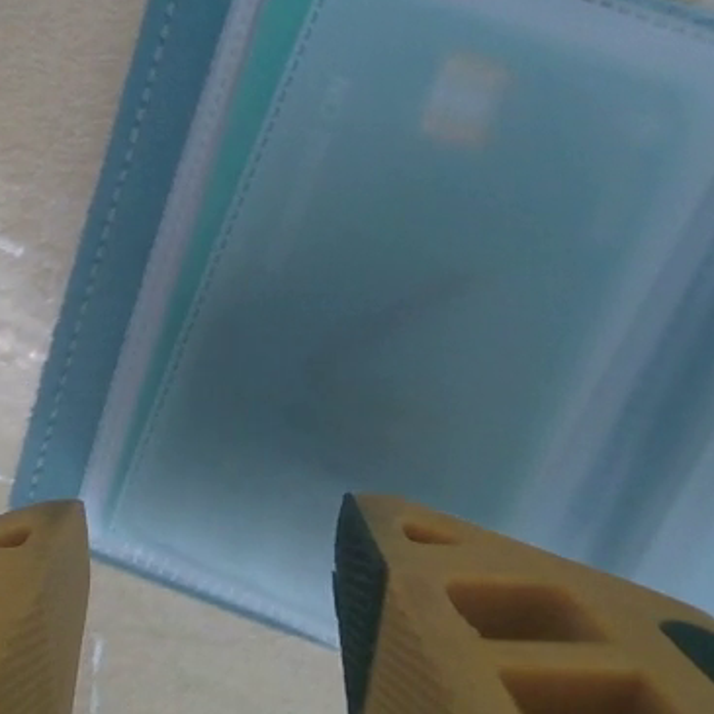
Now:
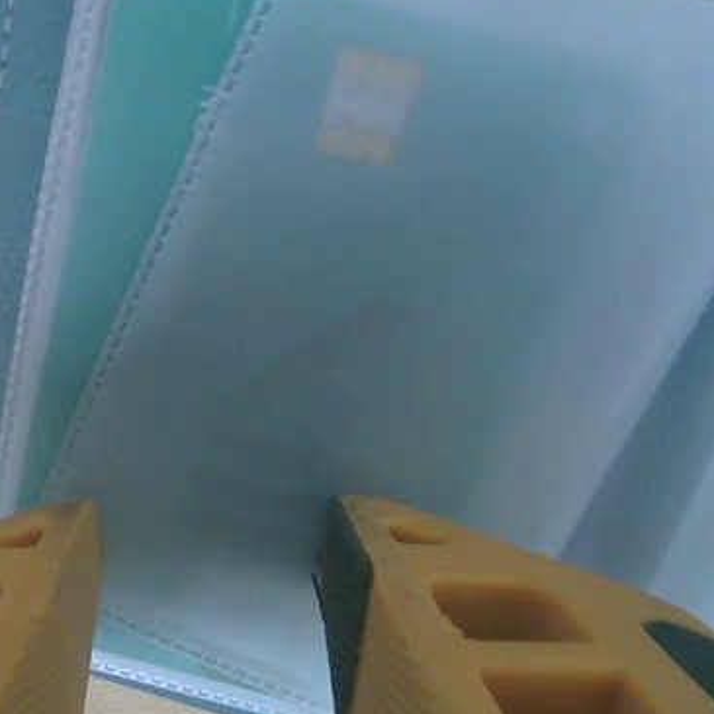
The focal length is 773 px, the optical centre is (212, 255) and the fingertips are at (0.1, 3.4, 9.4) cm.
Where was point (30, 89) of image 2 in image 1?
[184, 63]
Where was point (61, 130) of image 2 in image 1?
[209, 101]
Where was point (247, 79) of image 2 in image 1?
[366, 73]
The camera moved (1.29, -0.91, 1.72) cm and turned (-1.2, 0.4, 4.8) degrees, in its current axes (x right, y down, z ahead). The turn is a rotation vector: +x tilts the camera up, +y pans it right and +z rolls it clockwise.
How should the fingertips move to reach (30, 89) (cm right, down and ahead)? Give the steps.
Same point in image 1: (184, 63)
Lens distortion: small
With the camera's turn undone = (184, 63) rotated by (1.2, -0.4, -4.8) degrees = (162, 49)
Shift in x = 162 - 30 = 132 px
Pixels from centre = 162 - 212 = -50 px
Depth = (focal length × move right - pixels from centre × move ahead) / shift = (773 × 1.29 - (-50) × 1.72) / 132 = (997.17 - (-86)) / 132 = 1083.17 / 132 = 8.2 cm
Right of the camera = (x - centre x) × depth / focal length = (30 - 212) × 8.2 / 773 = -1.9 cm
Down from the camera = (y - centre y) × depth / focal length = (89 - 255) × 8.2 / 773 = -1.8 cm
From the fingertips = (right, down, depth) - fingertips = (-1.9, -1.8, 8.2) - (0.1, 3.4, 9.4) = (-2.0, -5.2, -1.2) cm
Would closing now pinch that exact spot? no
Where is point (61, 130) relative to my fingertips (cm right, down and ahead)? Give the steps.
Same point in image 1: (209, 101)
Lens distortion: small
With the camera's turn undone = (209, 101) rotated by (1.2, -0.4, -4.8) degrees = (190, 85)
Shift in x = 190 - 61 = 129 px
Pixels from centre = 190 - 212 = -22 px
Depth = (focal length × move right - pixels from centre × move ahead) / shift = (773 × 1.29 - (-22) × 1.72) / 129 = (997.17 - (-37.84)) / 129 = 1035.01 / 129 = 8.0 cm
Right of the camera = (x - centre x) × depth / focal length = (61 - 212) × 8.0 / 773 = -1.6 cm
Down from the camera = (y - centre y) × depth / focal length = (130 - 255) × 8.0 / 773 = -1.3 cm
From the fingertips = (right, down, depth) - fingertips = (-1.6, -1.3, 8.0) - (0.1, 3.4, 9.4) = (-1.7, -4.7, -1.4) cm
Would closing now pinch that exact spot? no
